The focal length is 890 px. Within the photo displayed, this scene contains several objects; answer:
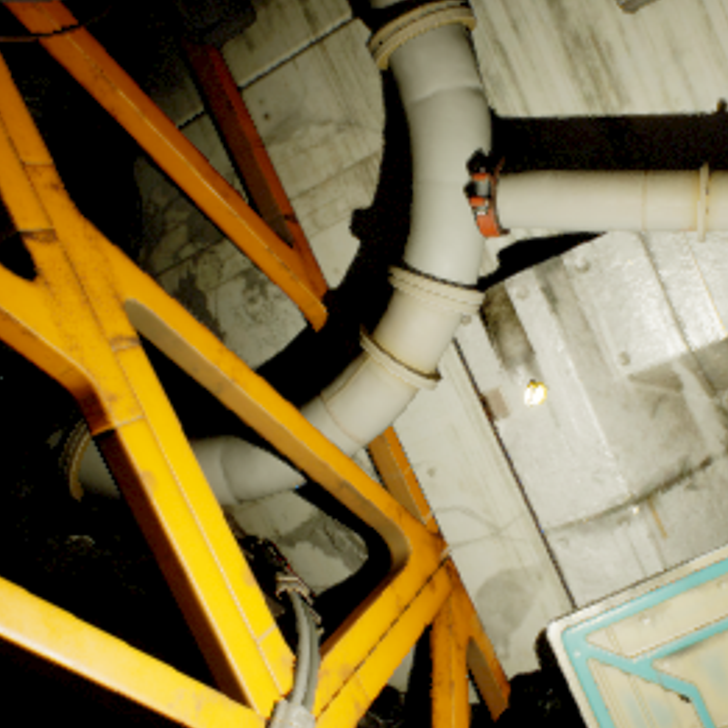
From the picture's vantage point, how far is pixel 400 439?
636 centimetres

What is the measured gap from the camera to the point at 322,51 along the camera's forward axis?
6065mm

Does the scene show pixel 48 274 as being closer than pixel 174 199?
Yes

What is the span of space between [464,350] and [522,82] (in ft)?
5.57

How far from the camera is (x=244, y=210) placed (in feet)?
18.9

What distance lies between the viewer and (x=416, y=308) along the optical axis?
5.33 metres

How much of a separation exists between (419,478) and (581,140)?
254 centimetres

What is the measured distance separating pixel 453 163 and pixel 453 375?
1558 millimetres

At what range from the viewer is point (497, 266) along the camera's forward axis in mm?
5847

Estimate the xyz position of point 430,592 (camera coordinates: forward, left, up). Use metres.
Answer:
(5.87, -0.46, -1.54)

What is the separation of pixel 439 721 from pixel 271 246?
3.22 meters

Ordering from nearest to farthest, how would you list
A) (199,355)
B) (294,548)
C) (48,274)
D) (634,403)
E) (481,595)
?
(48,274) → (199,355) → (634,403) → (481,595) → (294,548)

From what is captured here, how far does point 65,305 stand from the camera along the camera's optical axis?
13.5ft

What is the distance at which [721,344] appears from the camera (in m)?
5.12

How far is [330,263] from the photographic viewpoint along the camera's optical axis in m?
6.32

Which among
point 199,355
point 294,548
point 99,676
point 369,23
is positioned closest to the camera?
point 99,676

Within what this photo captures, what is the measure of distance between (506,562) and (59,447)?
3.13 metres

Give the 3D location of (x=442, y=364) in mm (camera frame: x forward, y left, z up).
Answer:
(6127, -558, -12)

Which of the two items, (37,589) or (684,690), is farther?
(37,589)

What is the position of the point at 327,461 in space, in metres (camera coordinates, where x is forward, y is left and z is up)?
(5.42, 0.20, -0.60)

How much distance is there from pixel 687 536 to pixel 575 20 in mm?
3230

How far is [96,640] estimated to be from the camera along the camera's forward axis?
3492mm

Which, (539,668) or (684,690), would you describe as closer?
(684,690)
